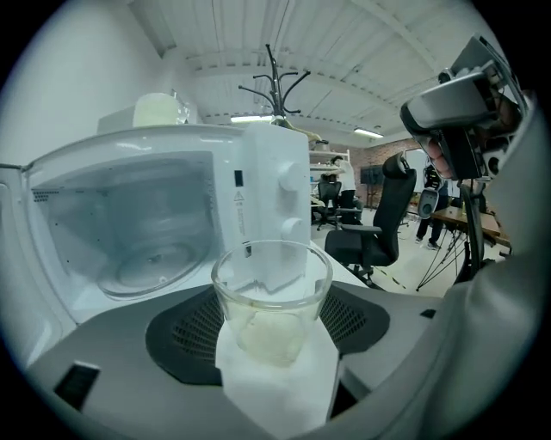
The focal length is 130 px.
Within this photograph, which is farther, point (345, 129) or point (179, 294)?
point (345, 129)

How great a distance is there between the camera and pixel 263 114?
7.721ft

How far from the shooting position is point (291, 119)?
306.2 cm

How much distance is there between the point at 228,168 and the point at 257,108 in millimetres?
3598

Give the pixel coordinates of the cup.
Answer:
(270, 296)

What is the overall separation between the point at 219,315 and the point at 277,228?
127 mm

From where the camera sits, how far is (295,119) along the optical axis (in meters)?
3.089

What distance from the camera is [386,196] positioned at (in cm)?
82.0

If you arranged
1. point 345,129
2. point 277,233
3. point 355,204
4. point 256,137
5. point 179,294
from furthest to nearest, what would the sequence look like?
point 345,129, point 355,204, point 277,233, point 256,137, point 179,294

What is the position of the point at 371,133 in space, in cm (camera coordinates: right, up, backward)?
(294.5, 255.2, -295.8)

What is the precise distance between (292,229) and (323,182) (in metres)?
2.589

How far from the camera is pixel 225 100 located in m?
2.152

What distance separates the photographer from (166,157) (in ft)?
0.392

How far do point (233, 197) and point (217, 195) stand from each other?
0.022m

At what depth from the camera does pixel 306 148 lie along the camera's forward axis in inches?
7.44

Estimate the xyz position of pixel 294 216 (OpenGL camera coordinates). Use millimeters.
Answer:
(32, 3, -193)

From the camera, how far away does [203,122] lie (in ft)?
8.730

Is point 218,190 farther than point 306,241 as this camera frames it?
No
